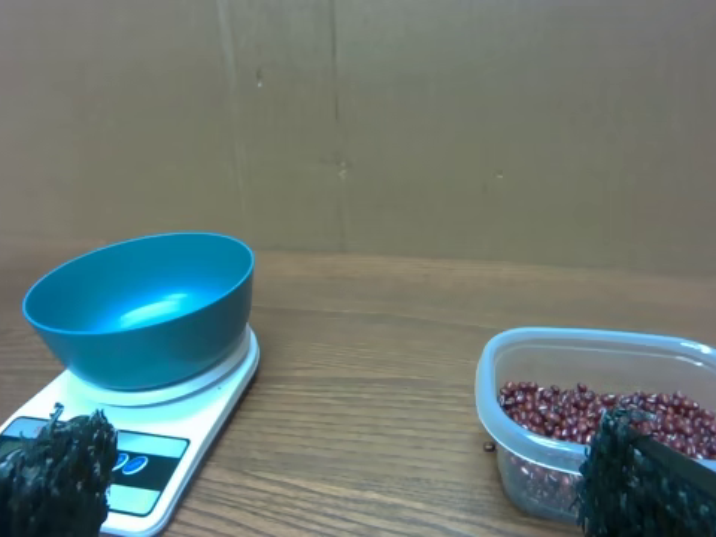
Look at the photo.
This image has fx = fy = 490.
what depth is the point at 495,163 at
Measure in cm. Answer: 56.0 centimeters, roughly.
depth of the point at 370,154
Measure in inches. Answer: 23.3 inches or so.
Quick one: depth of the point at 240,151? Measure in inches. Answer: About 24.8 inches.
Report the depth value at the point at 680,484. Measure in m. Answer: About 0.069 meters from the camera.
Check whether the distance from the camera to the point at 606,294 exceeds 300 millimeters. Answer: Yes
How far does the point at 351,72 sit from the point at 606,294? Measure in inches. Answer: My estimate is 14.9 inches.
